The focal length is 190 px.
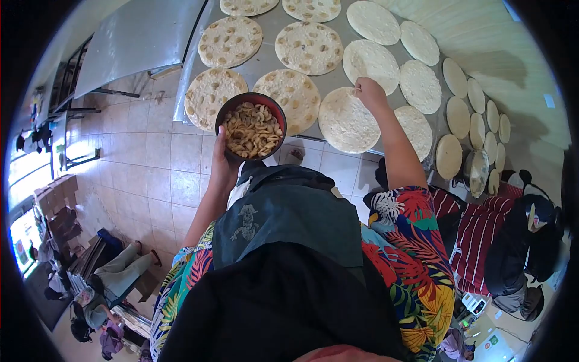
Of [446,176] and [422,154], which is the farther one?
[446,176]

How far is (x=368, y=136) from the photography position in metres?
0.511

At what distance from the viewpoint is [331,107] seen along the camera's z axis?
18.98 inches

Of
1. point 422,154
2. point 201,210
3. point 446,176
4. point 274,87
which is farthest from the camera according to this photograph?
point 446,176

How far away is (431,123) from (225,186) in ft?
2.322

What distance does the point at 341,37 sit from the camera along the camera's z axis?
41.9 centimetres

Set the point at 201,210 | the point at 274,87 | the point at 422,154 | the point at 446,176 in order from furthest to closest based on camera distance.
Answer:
the point at 446,176 > the point at 422,154 > the point at 274,87 > the point at 201,210

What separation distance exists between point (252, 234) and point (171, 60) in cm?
73.2

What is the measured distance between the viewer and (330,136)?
0.508 metres

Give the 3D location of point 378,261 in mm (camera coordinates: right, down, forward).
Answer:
(96, 80, 184)

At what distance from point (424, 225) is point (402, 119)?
42.6 centimetres

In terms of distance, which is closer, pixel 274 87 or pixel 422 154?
pixel 274 87

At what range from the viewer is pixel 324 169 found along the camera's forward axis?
4.307ft

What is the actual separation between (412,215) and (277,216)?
209mm

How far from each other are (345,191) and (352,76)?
1.008m

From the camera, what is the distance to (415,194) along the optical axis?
0.275 m

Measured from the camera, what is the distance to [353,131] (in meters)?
0.506

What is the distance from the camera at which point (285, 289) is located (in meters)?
0.165

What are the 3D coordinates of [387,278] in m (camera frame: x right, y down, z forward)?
(0.099, 0.092, 0.160)

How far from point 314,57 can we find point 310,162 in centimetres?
89.0

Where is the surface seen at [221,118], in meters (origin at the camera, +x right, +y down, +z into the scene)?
(-0.145, -0.147, 0.338)

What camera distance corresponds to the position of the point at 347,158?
4.252 ft

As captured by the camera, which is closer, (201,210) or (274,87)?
(201,210)
